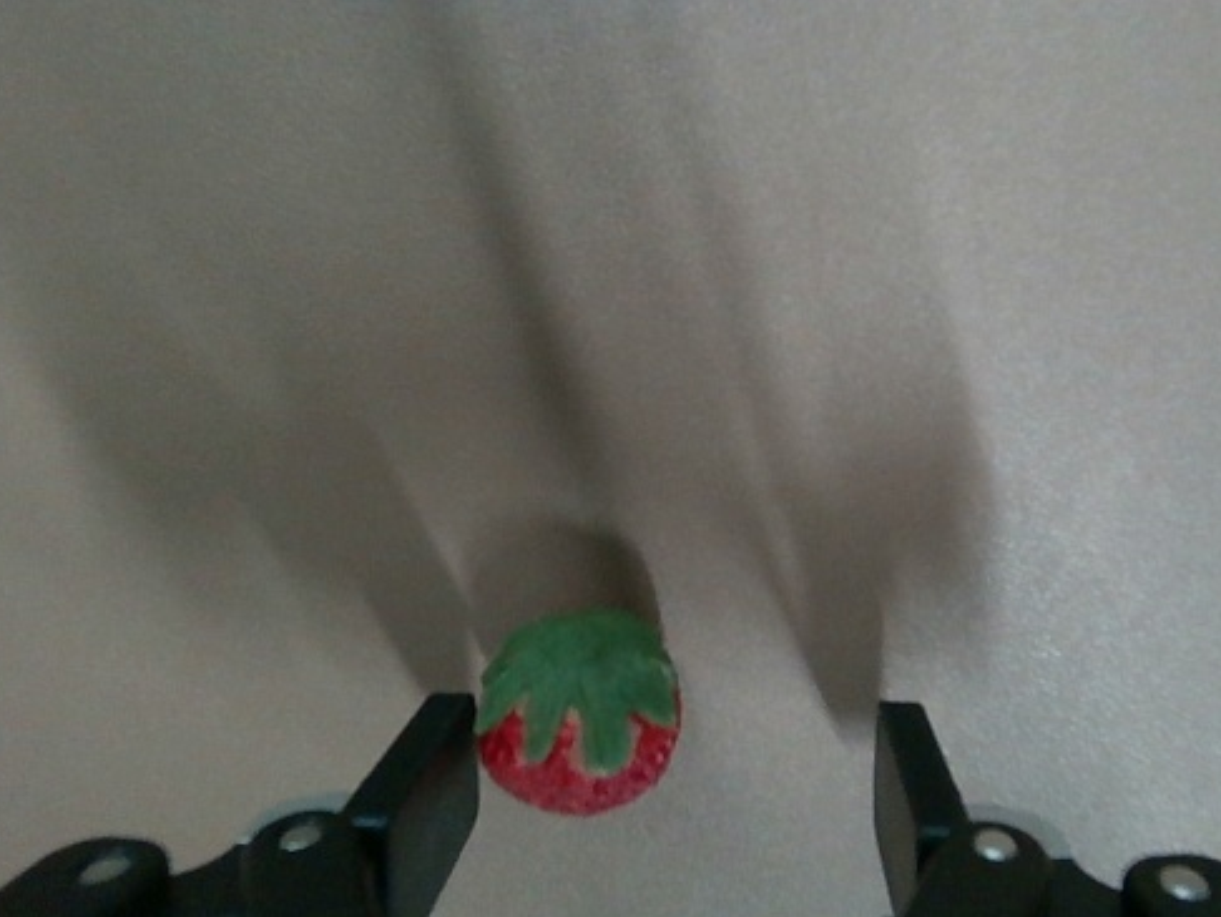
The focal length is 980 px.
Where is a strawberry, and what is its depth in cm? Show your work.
Pixel: (581, 687)
Edges: (481, 712), (679, 712)
Apparent size = 679 - 481 = 198 px
Actual size ≈ 2.8 cm
Depth = focal length × actual size / apparent size = 980 × 2.8 / 198 = 13.9 cm
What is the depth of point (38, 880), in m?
0.103
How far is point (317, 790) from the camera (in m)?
0.165
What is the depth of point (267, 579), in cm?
15.7
